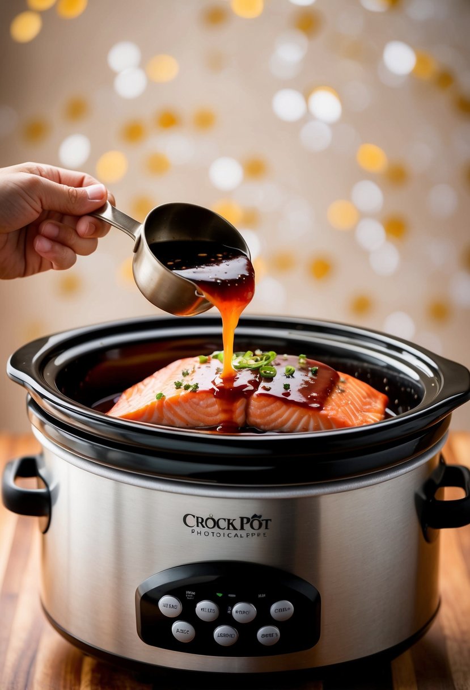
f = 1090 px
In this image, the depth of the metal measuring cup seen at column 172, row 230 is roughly 93.2 cm.
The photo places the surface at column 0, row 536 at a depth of 108.6 cm.
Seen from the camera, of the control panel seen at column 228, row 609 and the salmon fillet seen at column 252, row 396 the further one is the salmon fillet.
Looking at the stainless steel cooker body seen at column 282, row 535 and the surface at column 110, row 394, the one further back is the surface at column 110, row 394.
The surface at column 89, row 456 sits 78.8 cm from the camera.
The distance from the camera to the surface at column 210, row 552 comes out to 77.5 cm.
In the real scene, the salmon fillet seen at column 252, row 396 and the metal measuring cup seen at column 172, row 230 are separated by 15.8 cm, point to point.
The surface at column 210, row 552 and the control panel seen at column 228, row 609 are 4.3 cm apart.
